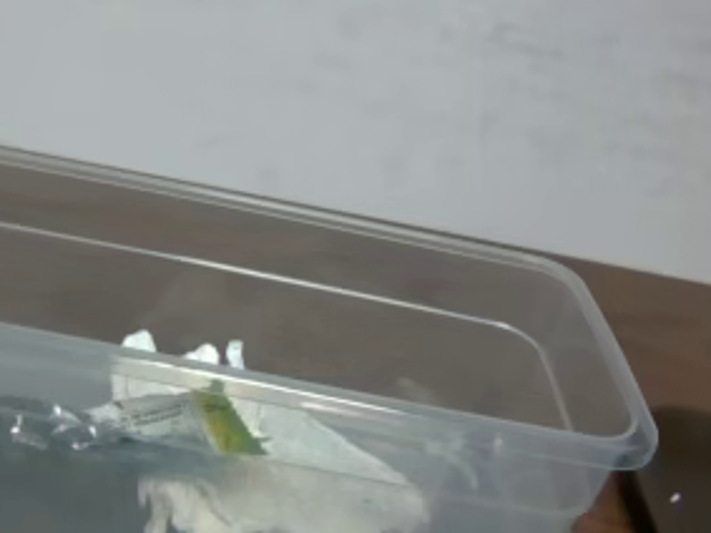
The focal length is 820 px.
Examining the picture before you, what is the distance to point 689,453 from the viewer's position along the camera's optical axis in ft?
1.432

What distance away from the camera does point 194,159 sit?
61.6 cm

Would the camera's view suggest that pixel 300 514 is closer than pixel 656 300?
Yes

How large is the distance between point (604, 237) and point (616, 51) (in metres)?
0.138

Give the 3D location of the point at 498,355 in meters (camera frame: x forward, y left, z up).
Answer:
(0.374, -0.063, -0.041)

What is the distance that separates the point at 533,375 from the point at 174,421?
170mm

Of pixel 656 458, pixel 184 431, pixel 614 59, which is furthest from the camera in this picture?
pixel 614 59

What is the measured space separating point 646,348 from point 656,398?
2.26 inches

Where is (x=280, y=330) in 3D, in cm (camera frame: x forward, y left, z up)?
(37.5, 3.5, -3.0)

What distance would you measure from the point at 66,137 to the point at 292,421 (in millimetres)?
434

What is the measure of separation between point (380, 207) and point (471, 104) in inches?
3.91

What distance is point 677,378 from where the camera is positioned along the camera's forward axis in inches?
19.99

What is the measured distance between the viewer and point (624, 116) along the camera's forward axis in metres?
0.602

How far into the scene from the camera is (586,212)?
2.081ft

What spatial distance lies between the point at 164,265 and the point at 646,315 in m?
0.356

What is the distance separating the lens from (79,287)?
36.7 centimetres

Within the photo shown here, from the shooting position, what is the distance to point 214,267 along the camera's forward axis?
1.191 feet

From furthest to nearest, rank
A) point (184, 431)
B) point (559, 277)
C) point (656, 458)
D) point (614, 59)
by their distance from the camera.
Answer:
point (614, 59) > point (656, 458) > point (559, 277) > point (184, 431)

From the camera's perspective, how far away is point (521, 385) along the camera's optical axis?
36.6cm

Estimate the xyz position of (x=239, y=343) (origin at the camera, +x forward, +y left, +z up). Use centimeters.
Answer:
(37.9, 5.5, -3.6)

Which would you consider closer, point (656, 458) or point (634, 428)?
point (634, 428)

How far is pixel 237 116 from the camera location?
60.2 cm

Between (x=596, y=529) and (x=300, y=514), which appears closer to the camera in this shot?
(x=300, y=514)
